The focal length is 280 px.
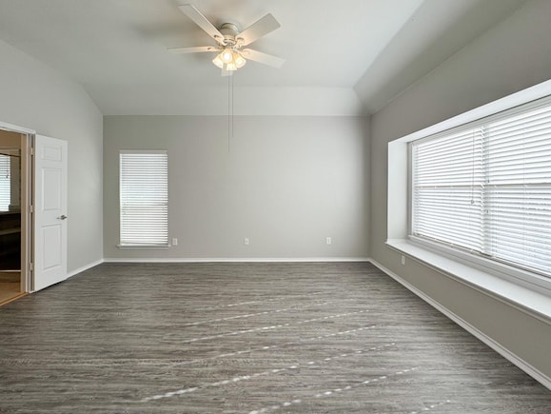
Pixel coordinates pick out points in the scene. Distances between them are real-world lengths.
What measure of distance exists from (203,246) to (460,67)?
477 cm

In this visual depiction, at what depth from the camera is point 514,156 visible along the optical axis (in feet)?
8.23

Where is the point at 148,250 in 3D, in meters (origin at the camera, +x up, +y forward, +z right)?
(-0.85, 5.47, -2.44)

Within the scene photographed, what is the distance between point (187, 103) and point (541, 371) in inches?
222

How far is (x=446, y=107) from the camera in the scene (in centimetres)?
299

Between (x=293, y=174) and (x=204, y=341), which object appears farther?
(x=293, y=174)

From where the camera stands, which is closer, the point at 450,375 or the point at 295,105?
the point at 450,375

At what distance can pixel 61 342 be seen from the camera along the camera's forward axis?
2.56 meters

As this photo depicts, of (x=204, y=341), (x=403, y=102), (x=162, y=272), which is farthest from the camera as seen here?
(x=162, y=272)

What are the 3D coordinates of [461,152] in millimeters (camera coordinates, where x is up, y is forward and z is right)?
(647, 3268, 2218)

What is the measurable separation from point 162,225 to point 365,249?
13.2ft

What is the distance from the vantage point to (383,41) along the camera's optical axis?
3265 mm

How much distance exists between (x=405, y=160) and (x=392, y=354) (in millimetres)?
3224

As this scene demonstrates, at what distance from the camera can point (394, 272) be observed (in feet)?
14.3

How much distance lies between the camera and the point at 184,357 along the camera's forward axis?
2299mm

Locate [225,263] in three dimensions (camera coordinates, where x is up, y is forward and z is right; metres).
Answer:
(-1.07, 5.37, -0.96)

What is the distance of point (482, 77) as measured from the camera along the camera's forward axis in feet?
8.05

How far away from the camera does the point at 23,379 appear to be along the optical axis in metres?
2.05

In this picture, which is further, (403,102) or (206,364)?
(403,102)

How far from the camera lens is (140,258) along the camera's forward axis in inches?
216

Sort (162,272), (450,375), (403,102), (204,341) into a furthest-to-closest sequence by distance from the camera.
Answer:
(162,272) > (403,102) > (204,341) > (450,375)

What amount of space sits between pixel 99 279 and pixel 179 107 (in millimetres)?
3234

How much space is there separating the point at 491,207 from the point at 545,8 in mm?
1707
